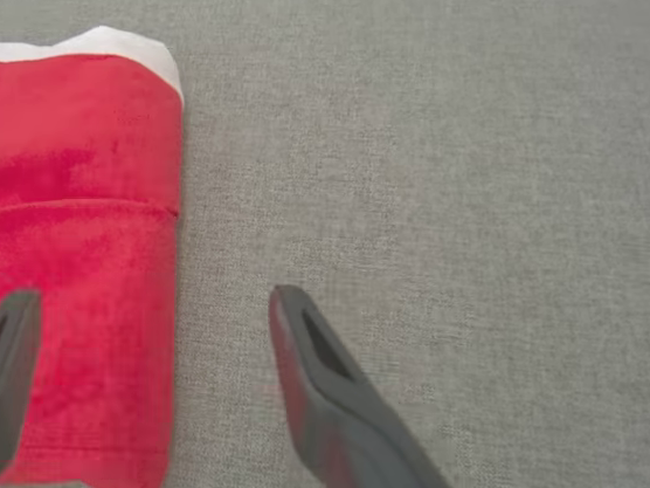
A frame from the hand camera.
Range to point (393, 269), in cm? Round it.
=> roughly 22 centimeters
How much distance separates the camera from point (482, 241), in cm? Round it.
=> roughly 23 centimeters
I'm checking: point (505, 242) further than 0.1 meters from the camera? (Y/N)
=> Y
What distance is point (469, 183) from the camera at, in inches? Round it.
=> roughly 10 inches
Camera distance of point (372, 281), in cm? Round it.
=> roughly 22 centimeters
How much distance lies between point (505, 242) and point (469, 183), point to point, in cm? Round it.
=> roughly 3 centimeters
